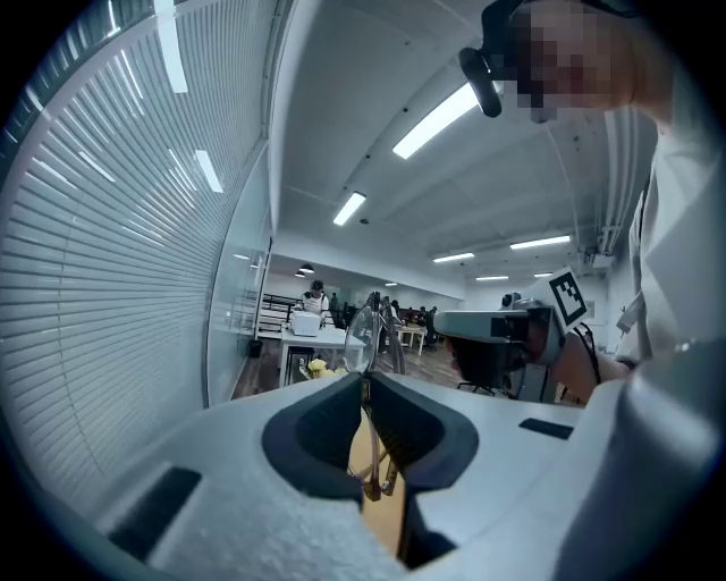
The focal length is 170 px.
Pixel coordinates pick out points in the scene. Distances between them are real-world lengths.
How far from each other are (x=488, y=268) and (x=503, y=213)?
128.82 inches

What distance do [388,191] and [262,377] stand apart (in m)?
4.21

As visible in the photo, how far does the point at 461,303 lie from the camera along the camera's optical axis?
6.45m

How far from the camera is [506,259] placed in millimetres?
4871

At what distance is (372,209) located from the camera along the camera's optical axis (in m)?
4.21

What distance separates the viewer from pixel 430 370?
11.361 feet

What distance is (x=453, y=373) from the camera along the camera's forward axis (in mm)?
3291

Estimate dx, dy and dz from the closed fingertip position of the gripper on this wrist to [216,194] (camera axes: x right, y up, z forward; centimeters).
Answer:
(-73.6, 52.3, 51.8)

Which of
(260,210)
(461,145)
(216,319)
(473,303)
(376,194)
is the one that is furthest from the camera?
(473,303)

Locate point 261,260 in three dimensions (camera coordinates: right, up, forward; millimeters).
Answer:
(-1833, 522, 2806)

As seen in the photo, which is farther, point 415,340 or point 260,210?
point 415,340

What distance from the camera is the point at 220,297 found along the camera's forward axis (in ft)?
3.42

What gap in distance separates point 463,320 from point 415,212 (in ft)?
14.72

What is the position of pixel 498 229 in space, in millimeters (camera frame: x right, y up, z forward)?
(3592, 1585, 3732)

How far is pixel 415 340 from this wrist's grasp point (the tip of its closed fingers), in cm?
617.9

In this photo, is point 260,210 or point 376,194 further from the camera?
point 376,194

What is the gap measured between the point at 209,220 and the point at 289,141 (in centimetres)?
267.2

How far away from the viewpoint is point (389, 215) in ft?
14.25

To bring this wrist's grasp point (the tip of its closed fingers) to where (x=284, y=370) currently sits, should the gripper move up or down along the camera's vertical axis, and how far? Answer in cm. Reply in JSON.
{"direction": "down", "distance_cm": 87.4}

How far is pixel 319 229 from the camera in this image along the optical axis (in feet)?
14.46

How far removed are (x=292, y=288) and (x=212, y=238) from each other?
4912 millimetres

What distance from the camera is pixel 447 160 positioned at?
2312mm

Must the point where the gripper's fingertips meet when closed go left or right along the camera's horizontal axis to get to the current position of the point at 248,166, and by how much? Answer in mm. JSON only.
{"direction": "left", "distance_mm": 796}

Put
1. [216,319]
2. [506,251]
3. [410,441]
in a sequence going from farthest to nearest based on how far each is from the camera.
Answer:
1. [506,251]
2. [216,319]
3. [410,441]

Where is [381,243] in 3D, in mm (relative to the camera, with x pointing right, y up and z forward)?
(561, 1403, 5106)

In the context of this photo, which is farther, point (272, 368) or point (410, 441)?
point (272, 368)

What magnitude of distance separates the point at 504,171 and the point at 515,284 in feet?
15.93
